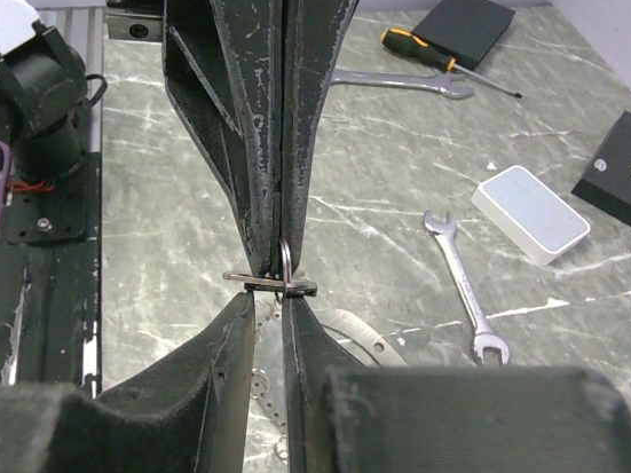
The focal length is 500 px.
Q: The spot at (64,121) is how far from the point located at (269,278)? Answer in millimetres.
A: 396 mm
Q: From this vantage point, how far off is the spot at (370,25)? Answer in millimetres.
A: 729 mm
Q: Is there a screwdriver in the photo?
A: Yes, there is.
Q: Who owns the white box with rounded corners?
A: I can't tell from the photo who owns it.
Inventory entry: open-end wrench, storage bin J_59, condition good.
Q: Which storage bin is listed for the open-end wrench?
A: J_59
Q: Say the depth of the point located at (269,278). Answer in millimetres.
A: 140 mm
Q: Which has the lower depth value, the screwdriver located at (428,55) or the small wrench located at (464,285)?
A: the small wrench
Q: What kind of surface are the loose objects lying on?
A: A grey-green marble-look surface
